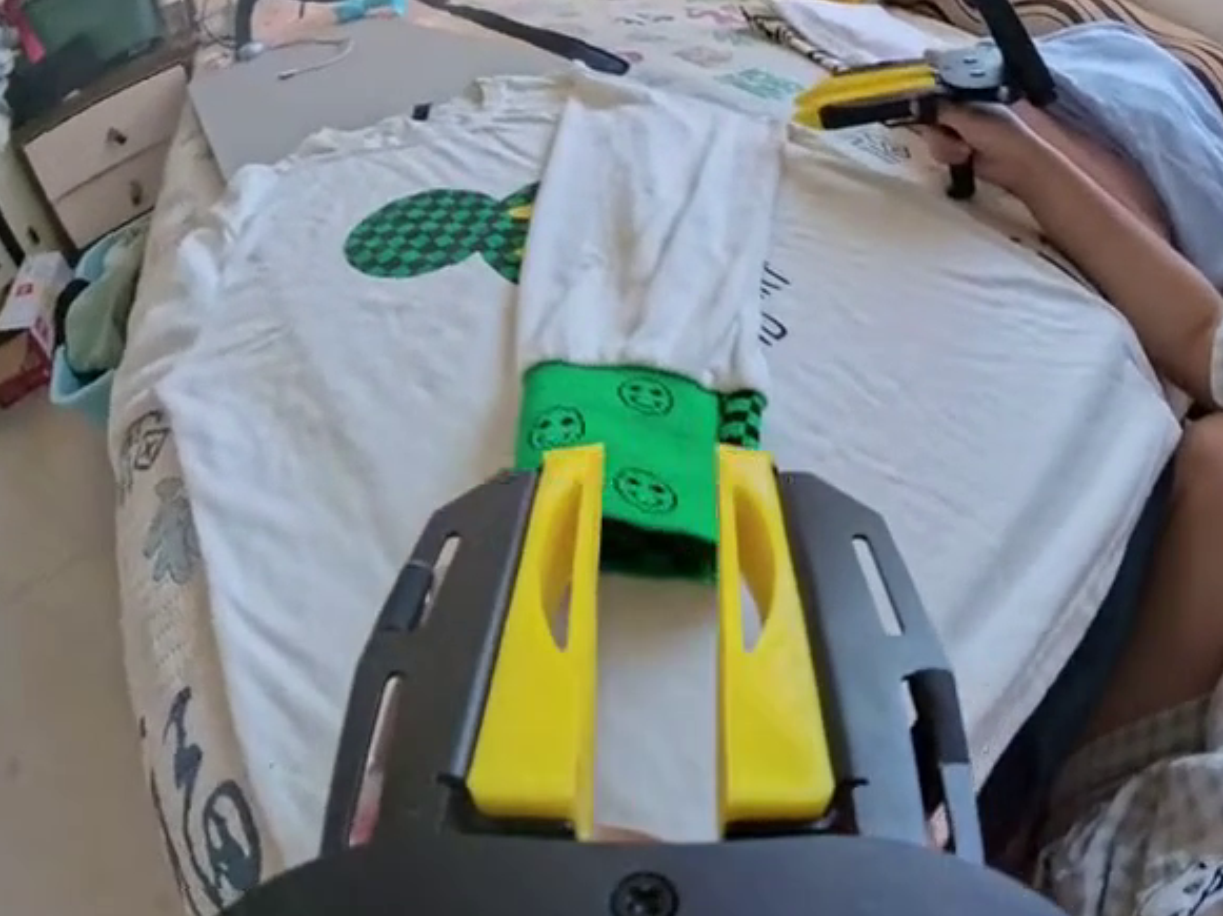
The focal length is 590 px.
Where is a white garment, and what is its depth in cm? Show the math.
Position in the image: (649, 239)
Opposite edges: (530, 222), (767, 247)
Size in the image = √((767 - 530)² + (247 - 222)²) = 238 px
True size ≈ 18.5 cm
Distance = focal length × true size / size in the image = 590 × 18.5 / 238 = 45.9 cm
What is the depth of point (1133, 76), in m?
0.497
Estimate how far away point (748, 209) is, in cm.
47.1
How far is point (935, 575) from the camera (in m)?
0.268
